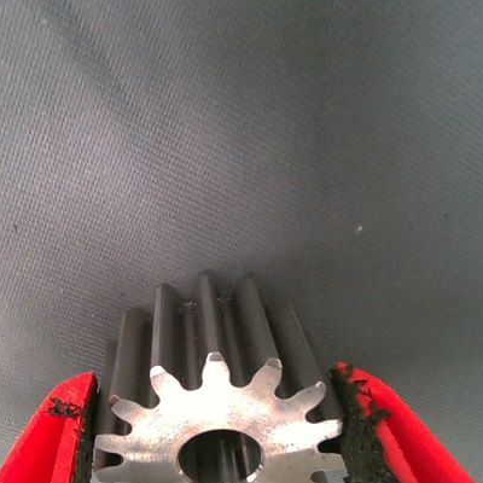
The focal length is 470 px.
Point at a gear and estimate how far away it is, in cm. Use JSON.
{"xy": [269, 471], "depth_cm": 8.3}
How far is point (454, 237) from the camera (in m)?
0.101
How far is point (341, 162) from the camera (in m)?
0.092
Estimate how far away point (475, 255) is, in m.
0.104
